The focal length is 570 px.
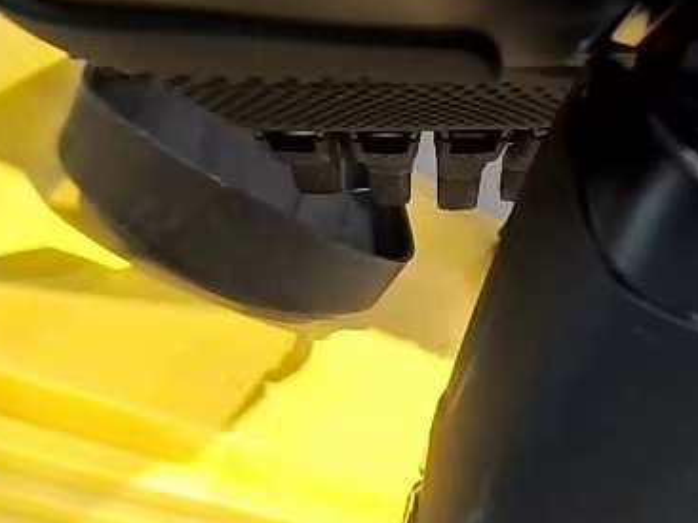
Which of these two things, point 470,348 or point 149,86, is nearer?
point 470,348

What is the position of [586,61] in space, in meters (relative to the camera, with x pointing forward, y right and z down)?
(0.062, 0.027, -0.023)

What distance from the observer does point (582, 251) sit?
0.064 meters

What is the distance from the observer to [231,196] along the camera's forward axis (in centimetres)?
19.8

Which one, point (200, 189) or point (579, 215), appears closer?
point (579, 215)

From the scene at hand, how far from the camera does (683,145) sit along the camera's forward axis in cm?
5.5

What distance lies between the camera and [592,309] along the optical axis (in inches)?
2.52

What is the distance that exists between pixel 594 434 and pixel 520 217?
2.9 cm

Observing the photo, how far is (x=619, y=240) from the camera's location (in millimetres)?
61

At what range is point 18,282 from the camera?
0.638 feet

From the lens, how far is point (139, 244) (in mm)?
215

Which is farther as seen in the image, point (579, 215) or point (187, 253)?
point (187, 253)

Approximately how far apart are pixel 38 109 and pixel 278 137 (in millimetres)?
222

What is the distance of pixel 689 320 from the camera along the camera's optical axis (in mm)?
59

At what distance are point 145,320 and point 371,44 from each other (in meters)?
0.172

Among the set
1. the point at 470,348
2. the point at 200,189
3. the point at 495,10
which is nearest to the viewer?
the point at 495,10

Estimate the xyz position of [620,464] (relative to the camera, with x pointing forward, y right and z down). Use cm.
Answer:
(6.8, 3.4, 2.6)

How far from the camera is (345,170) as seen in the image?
0.160 m

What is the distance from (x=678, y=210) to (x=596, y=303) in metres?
0.014

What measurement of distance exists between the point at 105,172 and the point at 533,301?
0.605 ft

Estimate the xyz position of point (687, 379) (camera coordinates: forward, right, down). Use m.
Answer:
(0.061, 0.039, 0.014)

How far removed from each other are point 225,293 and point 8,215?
0.078 meters

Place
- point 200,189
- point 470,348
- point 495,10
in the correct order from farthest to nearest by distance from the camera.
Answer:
point 200,189, point 470,348, point 495,10
